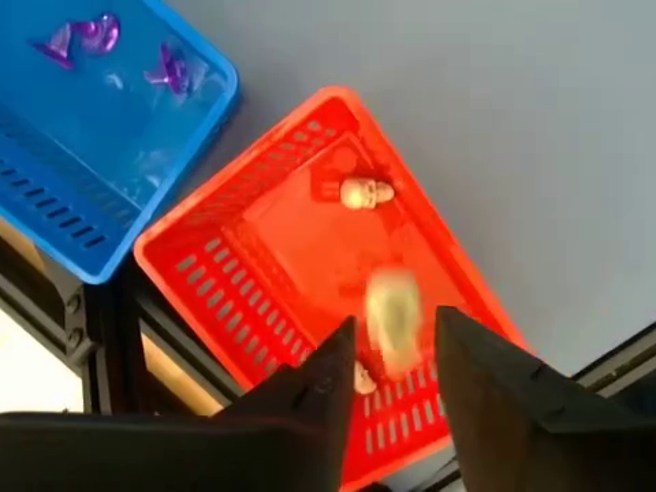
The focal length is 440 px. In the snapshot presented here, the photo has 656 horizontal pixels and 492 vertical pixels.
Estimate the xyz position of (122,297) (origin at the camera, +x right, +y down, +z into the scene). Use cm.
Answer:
(-10.0, 2.5, 21.9)

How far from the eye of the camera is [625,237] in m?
0.217

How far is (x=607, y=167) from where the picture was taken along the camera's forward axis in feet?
0.682

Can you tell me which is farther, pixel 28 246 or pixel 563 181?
pixel 28 246

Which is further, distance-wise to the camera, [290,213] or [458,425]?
[290,213]

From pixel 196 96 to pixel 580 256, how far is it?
0.691 feet

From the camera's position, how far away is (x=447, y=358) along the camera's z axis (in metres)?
0.089

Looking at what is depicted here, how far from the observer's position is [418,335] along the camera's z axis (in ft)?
0.803

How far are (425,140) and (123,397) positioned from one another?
18.3 cm

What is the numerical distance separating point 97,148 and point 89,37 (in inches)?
2.10

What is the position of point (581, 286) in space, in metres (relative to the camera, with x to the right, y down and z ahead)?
(0.134, 0.021, 0.227)

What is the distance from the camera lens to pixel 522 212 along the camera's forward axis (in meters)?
0.220

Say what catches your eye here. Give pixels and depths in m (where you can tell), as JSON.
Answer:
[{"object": "blurred beige trinket", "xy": [390, 313]}, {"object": "blue basket", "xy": [52, 123], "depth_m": 0.235}, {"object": "beige skull", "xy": [366, 194], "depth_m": 0.208}, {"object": "red basket", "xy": [271, 260], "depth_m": 0.244}]

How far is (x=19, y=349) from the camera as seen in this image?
11.09 inches

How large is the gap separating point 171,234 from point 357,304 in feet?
0.345

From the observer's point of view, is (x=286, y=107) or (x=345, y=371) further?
(x=286, y=107)

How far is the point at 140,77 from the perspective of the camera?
0.733ft

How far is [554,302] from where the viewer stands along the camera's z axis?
0.761 ft
